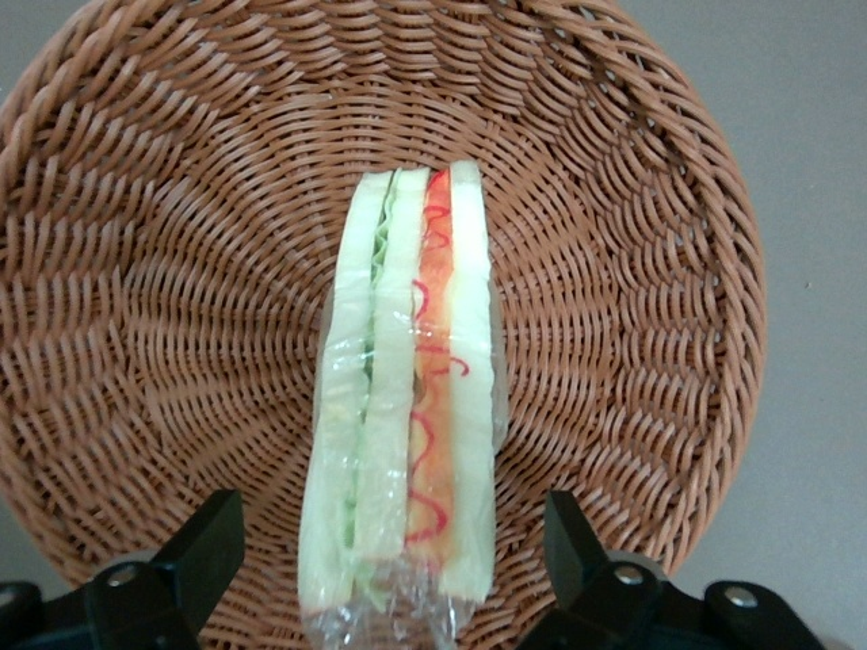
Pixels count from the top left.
sideways move to the basket seen at [164, 271]	left by 10.5 cm
the basket seen at [164, 271] ahead of fingertips along the gripper's axis	7.4 cm
finger alignment to the sandwich seen at [408, 408]	right by 0.4 cm, then up by 3.5 cm
the basket seen at [164, 271] offset above or below gripper aim (wrist camera)	up by 6.7 cm
